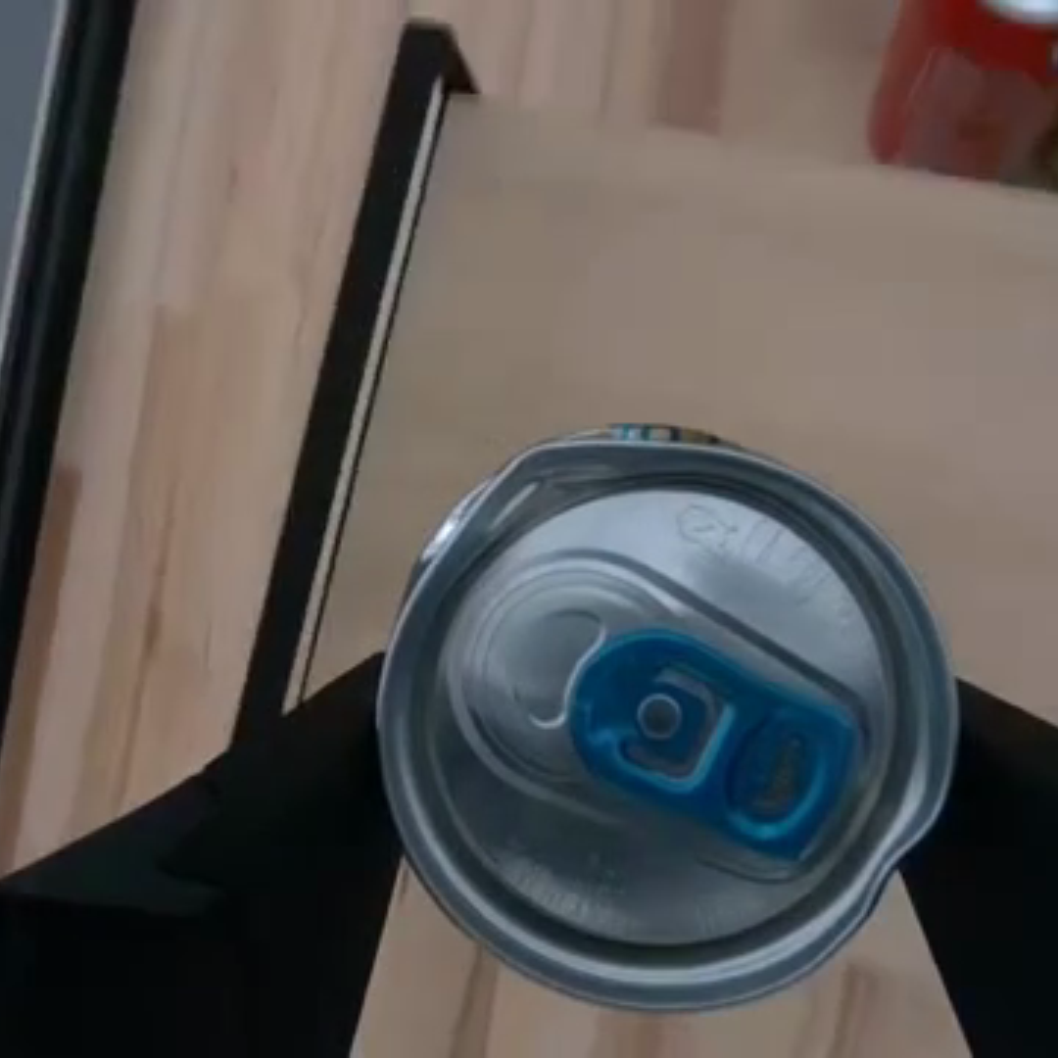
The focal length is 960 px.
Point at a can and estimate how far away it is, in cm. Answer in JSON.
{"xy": [994, 60], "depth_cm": 26.5}
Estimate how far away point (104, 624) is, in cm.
41.5
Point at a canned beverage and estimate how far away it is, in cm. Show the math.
Pixel: (665, 706)
Opposite edges: (497, 952), (815, 482)
Size in pixels = √((815 - 497)² + (952 - 482)²) = 567 px
Real size ≈ 5.0 cm
Distance from the camera = focal length · real size / size in pixels = 960 · 5.0 / 567 = 8.5 cm
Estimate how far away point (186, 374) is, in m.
0.410
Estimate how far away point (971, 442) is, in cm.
23.0
